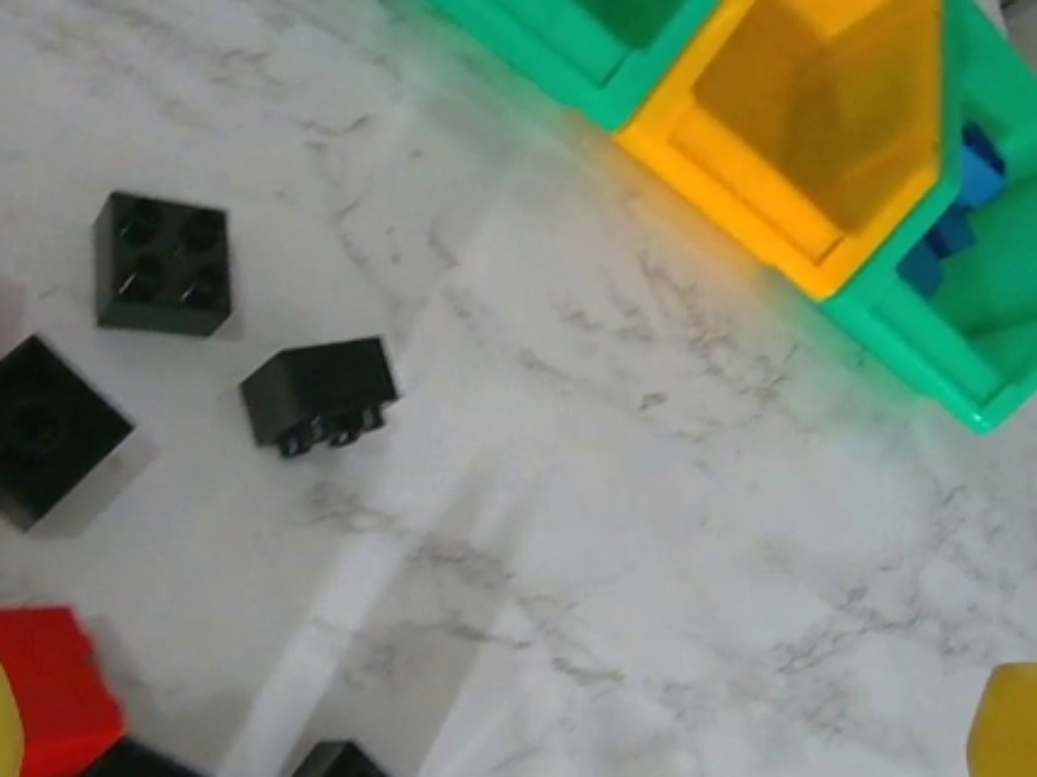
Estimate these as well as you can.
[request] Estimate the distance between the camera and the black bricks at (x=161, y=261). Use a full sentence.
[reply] The black bricks at (x=161, y=261) lie at roughly 9.7 inches from the camera.
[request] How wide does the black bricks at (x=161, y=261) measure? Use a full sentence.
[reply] To fit around the black bricks at (x=161, y=261), the fingers should spread 1.3 inches.
